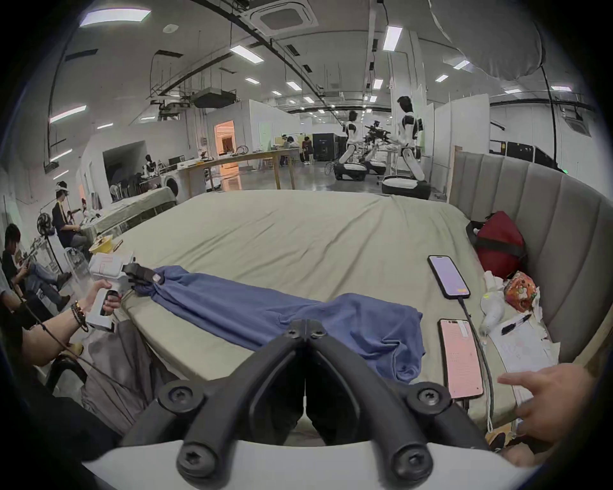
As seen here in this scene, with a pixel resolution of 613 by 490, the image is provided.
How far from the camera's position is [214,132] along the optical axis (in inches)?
244.89

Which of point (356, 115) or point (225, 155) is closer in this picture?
point (225, 155)

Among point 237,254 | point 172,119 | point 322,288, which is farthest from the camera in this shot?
point 172,119

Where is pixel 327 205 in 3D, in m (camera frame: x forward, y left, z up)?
(0.878, -0.103, 0.196)

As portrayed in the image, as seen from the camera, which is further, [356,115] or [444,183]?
[356,115]

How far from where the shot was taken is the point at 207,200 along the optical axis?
1.231m

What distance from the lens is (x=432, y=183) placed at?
3.163 metres

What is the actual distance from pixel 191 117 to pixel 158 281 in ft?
28.825

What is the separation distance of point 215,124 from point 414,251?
8.748m

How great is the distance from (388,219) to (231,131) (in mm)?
8010

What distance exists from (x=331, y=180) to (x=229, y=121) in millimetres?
5620

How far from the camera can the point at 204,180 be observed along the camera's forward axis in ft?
9.215

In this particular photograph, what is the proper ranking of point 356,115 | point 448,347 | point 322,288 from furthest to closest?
point 356,115 → point 322,288 → point 448,347

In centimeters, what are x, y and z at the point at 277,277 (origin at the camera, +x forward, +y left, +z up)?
(42.3, 7.0, -7.7)

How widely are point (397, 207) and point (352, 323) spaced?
0.752 meters

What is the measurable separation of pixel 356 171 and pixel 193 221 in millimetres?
3460

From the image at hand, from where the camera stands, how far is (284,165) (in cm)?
655.1

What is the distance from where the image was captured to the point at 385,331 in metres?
0.238

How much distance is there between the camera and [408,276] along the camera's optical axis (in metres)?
0.396

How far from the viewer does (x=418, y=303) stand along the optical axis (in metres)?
0.323

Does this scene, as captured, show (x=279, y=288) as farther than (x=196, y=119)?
No

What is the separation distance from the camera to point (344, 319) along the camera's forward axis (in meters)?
0.271

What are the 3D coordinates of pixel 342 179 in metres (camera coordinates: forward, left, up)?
(3.777, -0.781, 1.459)
